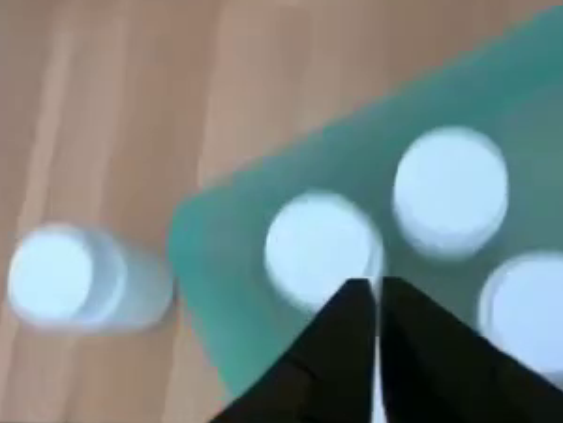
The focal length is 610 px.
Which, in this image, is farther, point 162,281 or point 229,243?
point 162,281

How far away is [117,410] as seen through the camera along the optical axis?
27.9 cm

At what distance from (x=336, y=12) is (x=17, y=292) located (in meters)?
0.189

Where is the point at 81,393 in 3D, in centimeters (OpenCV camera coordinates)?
(-9.2, 8.4, 28.4)

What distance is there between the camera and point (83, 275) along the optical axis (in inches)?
8.69

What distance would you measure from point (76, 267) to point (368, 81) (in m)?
0.154

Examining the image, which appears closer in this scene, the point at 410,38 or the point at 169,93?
the point at 410,38

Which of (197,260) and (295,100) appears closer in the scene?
(197,260)

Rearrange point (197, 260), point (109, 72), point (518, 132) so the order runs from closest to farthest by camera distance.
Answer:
point (197, 260), point (518, 132), point (109, 72)

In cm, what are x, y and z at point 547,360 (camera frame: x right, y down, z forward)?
(7.9, 4.4, 17.9)

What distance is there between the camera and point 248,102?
0.294 meters

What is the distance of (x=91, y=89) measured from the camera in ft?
1.035

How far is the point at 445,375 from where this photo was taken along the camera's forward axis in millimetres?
69

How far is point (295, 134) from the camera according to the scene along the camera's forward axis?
0.286 metres

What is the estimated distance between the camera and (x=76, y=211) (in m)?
0.304

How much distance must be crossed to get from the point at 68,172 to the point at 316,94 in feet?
0.428

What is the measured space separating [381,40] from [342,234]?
0.126 m

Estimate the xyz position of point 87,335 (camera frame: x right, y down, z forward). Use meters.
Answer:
(-0.091, 0.058, 0.289)

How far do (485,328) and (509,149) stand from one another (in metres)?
0.106

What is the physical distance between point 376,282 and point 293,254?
0.106 feet

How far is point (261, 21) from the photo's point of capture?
0.301 metres

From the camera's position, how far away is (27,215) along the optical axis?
0.309 meters

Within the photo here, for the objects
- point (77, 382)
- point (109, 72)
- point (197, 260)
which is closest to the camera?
point (197, 260)
